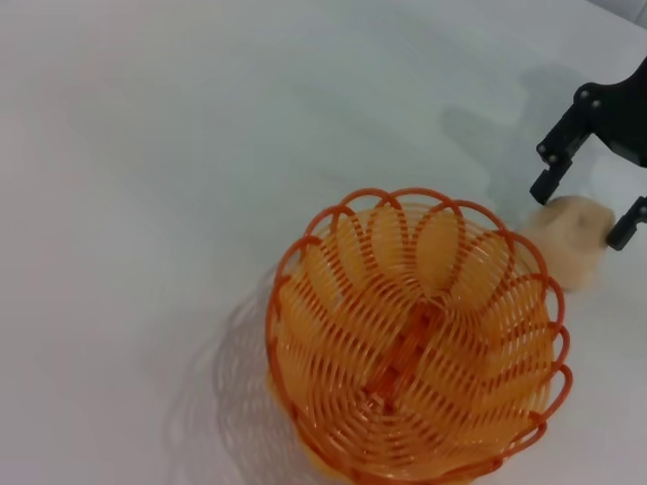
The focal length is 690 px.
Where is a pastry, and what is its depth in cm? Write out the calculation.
Position in the image: (572, 247)
Edges: (547, 205), (599, 262)
Size in pixels = sqrt((599 - 547)^2 + (262 - 205)^2) = 77 px
Actual size ≈ 4.6 cm
Depth = focal length * actual size / size in pixels = 690 * 4.6 / 77 = 41.2 cm
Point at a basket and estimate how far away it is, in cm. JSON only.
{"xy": [339, 330], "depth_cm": 33.6}
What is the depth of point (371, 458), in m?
0.29
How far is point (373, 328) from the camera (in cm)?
34.4
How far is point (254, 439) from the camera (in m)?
0.30
